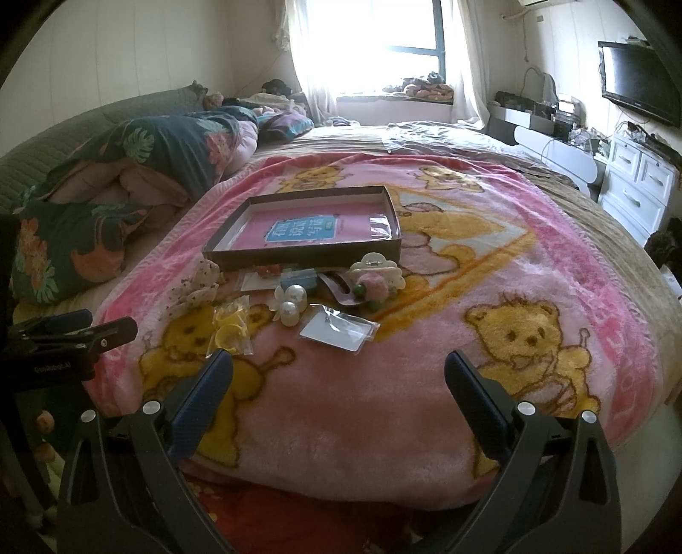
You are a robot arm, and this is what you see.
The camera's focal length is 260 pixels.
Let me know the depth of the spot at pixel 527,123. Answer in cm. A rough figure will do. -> 151
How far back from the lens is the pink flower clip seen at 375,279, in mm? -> 287
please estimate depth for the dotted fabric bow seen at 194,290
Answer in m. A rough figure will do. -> 0.31
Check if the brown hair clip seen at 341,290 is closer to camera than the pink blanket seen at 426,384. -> no
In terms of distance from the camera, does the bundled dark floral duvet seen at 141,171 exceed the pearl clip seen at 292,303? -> yes
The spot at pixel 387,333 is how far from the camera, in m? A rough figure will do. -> 0.27
